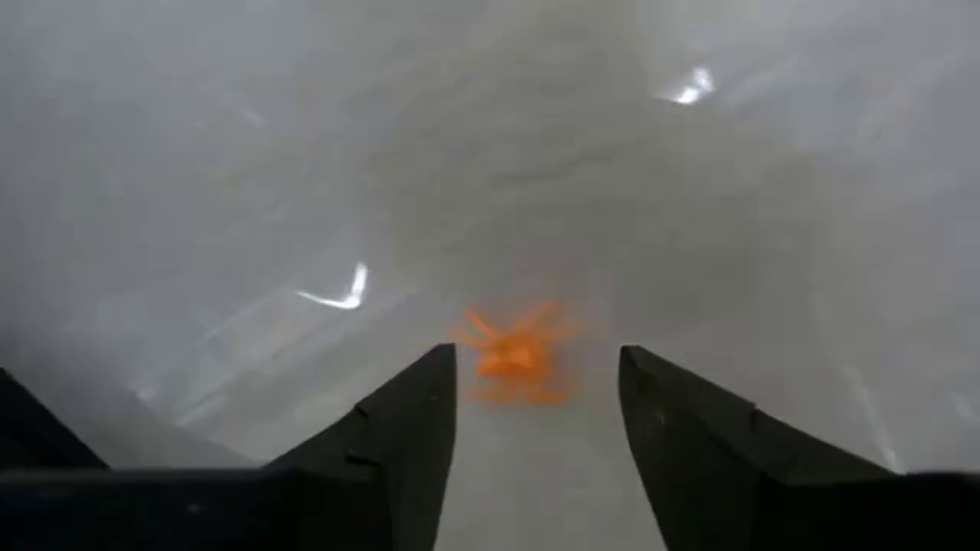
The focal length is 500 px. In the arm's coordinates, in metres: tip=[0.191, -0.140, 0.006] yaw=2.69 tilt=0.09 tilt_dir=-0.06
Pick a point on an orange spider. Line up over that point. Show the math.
Orange spider: at (513, 355)
Where the gripper would land: (540, 334)
Gap right in the image ≈ -0.006 m
Gap up in the image ≈ -0.008 m
Image right, in the arm's axes = (cos(yaw), sin(yaw)) = (cos(2.69), sin(2.69)) = (-0.900, 0.436)
Image up, in the arm's axes = (-sin(yaw), cos(yaw)) = (-0.436, -0.900)
Move = gap right * image right + gap up * image up = -0.006 * (-0.900, 0.436) + (-0.008) * (-0.436, -0.900) = (0.009, 0.005) m
New position = tip + move = (0.191, -0.140) + (0.009, 0.005) = (0.200, -0.135) m
Distance to move = sqrt(0.009^2 + 0.005^2) = 0.010 m
Lined up before the move (within 0.02 m)? 0.010 < 0.02, so yes
